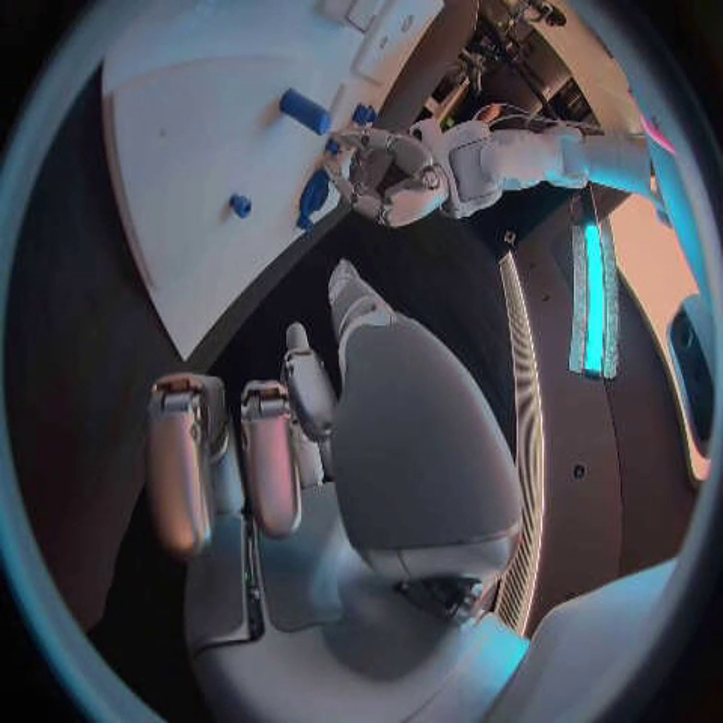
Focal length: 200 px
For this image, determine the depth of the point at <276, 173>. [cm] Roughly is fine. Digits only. 16
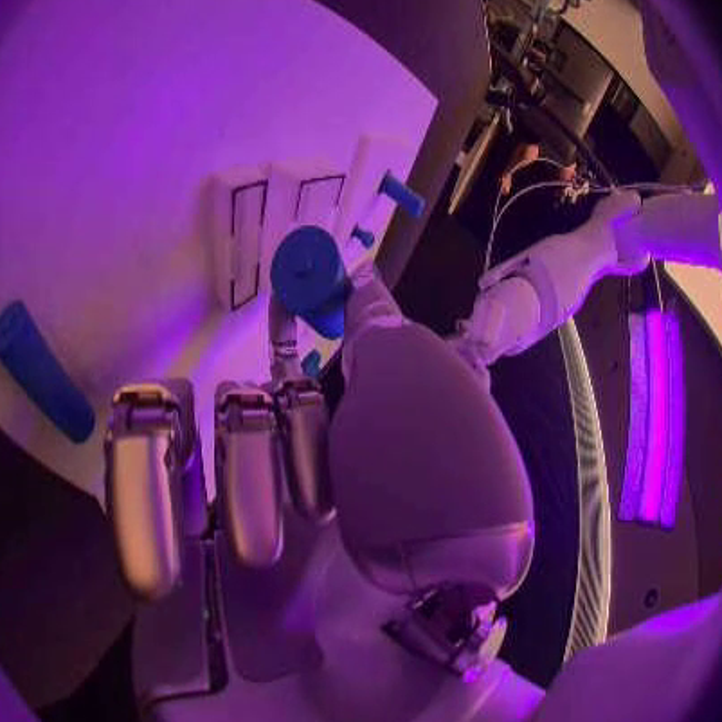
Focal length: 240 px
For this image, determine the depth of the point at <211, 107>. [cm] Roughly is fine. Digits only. 6
